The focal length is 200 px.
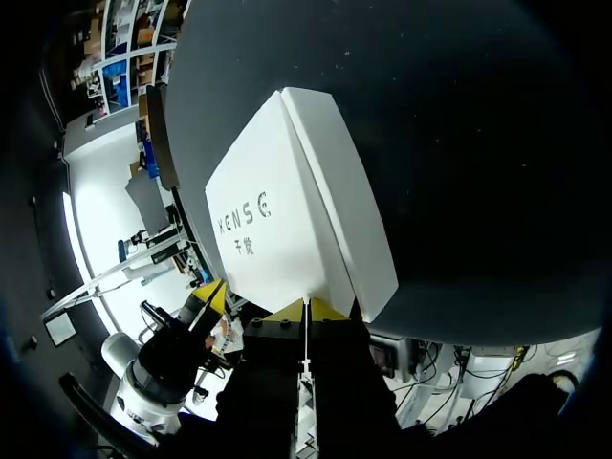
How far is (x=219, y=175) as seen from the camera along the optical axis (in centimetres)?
16.7

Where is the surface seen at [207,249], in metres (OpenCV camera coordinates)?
(-0.322, 0.061, 0.583)

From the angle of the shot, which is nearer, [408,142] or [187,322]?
[408,142]

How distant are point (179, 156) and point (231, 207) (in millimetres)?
529

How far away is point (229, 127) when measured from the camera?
0.694 feet

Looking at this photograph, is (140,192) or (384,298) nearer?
(384,298)

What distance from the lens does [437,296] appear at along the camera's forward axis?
0.346ft

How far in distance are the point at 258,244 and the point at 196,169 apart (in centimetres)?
35.5

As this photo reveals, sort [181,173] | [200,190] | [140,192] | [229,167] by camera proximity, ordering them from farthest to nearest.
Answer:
[140,192]
[181,173]
[200,190]
[229,167]

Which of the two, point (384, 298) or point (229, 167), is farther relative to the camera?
point (229, 167)

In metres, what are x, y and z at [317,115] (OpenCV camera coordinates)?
(0.005, -0.060, 0.094)

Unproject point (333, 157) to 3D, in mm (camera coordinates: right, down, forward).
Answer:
(12, -36, 94)

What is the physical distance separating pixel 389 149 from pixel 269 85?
12.0 centimetres

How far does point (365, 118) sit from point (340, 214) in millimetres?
60

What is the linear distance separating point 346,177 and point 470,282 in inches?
3.72

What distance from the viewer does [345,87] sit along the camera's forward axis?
9.8 centimetres

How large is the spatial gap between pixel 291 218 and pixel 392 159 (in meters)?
0.06

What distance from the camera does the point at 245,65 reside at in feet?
0.48

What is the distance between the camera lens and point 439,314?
0.351ft

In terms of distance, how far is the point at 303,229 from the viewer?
0.10 meters

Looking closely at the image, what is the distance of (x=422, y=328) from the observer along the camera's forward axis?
12.2 centimetres

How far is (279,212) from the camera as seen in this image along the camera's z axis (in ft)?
0.35

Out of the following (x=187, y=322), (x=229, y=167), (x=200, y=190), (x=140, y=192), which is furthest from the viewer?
(x=140, y=192)
